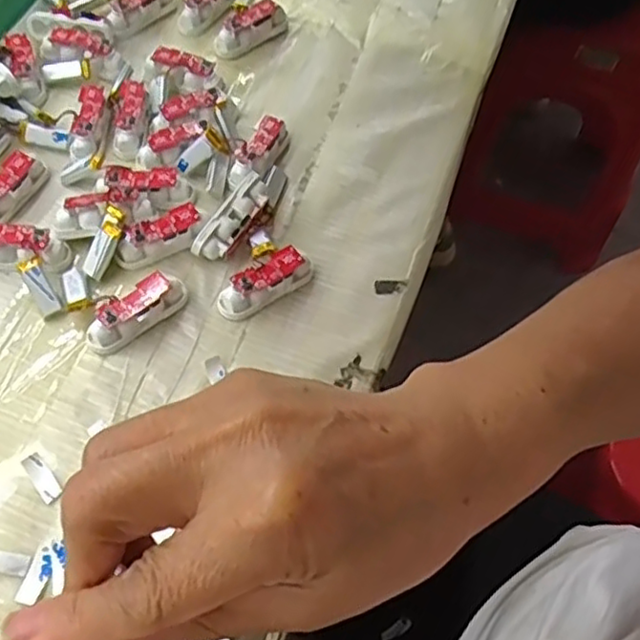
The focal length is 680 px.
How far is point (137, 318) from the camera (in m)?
0.374
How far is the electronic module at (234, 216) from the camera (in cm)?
41.4
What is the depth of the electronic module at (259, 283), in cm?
39.7
